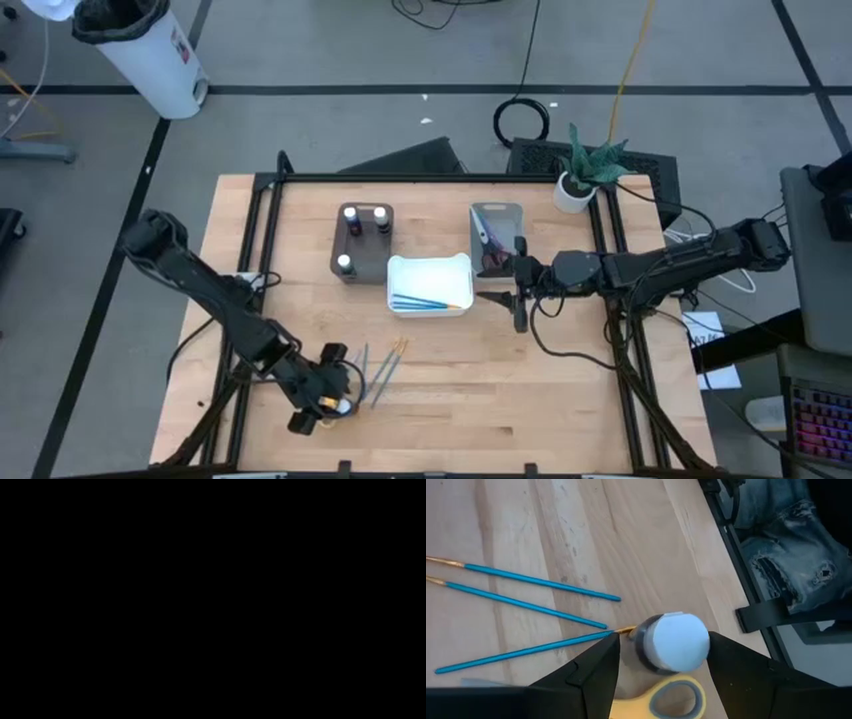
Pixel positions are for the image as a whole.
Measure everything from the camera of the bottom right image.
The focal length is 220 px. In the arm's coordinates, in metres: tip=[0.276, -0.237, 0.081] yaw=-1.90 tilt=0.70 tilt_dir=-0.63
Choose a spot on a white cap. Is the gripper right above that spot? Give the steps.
White cap: at (673, 642)
Spot straight below the gripper: (660, 639)
Error right in the picture: about 0.001 m
Error up in the picture: about -0.004 m
Picture right, in the arm's axes = (cos(yaw), sin(yaw)) = (cos(-1.90), sin(-1.90)) = (-0.323, -0.946)
Picture up, in the arm's axes = (-sin(yaw), cos(yaw)) = (0.946, -0.323)
Move = error right * picture right + error up * picture up = 0.001 * (-0.323, -0.946) + (-0.004) * (0.946, -0.323) = (-0.004, 0.000) m
Target = tip + move = (0.276, -0.237) + (-0.004, 0.000) = (0.272, -0.237) m
Length of the move = sqrt((-0.004)^2 + 0.000^2) = 0.004 m
Lined up (within 0.02 m)? 0.004 < 0.02, so yes
